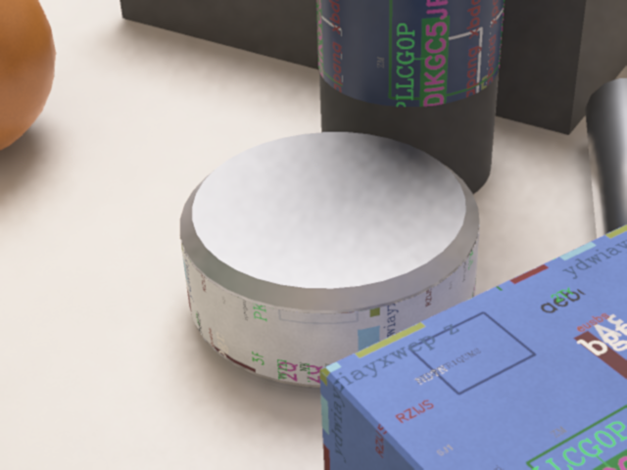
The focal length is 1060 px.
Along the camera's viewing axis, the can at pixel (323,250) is 0.282 m out.
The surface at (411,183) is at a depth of 0.306 m.
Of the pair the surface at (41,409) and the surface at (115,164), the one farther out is the surface at (115,164).
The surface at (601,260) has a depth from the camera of 0.214 m.
